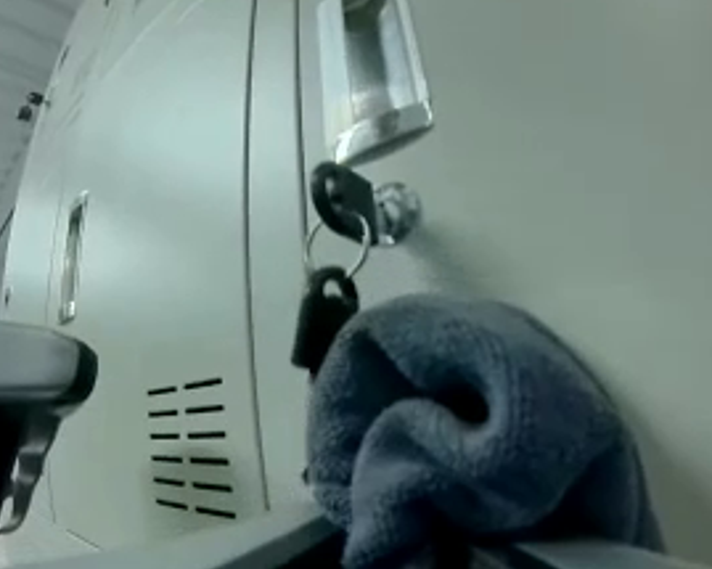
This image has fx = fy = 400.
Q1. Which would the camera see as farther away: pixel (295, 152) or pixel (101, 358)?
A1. Between pixel (295, 152) and pixel (101, 358), the object deeper in the scene is pixel (101, 358).

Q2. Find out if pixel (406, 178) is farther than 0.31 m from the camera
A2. no

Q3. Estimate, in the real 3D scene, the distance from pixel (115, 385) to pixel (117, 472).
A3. From pixel (115, 385) to pixel (117, 472) it is 0.052 m.

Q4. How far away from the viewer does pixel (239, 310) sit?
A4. The distance between the lens and pixel (239, 310) is 0.162 m.

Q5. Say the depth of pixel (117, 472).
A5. The image puts pixel (117, 472) at a depth of 0.209 m.

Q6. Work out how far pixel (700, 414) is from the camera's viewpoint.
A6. By my estimate, pixel (700, 414) is 0.069 m from the camera.

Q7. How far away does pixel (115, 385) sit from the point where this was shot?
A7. From the lens, pixel (115, 385) is about 0.222 m away.

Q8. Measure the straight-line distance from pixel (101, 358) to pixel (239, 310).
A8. A string stretched from pixel (101, 358) to pixel (239, 310) would measure 0.144 m.

